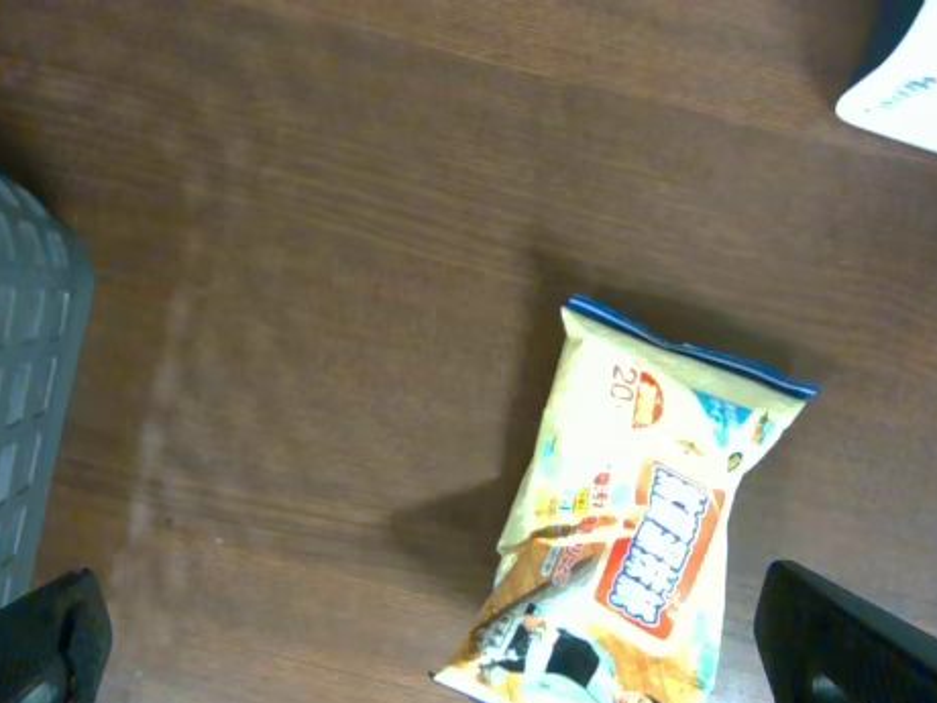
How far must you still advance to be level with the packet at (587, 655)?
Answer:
about 15 centimeters
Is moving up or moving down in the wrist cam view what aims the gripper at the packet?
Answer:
down
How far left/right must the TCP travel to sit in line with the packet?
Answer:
7 centimeters right
